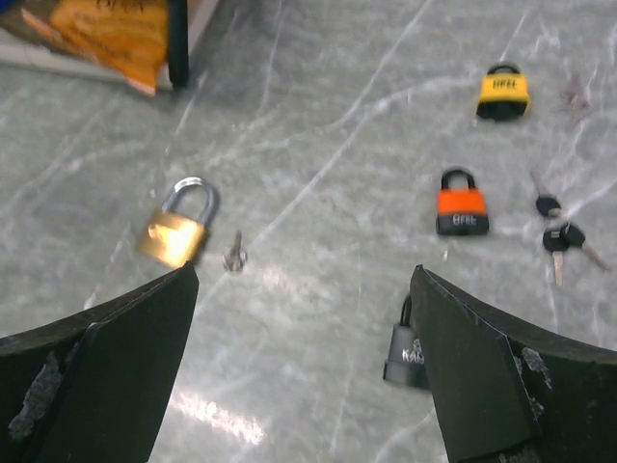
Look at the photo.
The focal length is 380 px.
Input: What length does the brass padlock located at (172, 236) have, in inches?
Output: Looks like 4.1 in.
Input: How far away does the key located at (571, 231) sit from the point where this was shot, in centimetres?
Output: Depth: 34.8 cm.
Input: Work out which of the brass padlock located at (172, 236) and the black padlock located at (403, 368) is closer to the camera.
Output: It's the black padlock.
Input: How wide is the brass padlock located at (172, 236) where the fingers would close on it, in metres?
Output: Close to 0.061 m.
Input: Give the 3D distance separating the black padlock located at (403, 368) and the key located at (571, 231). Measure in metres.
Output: 0.202 m or so.
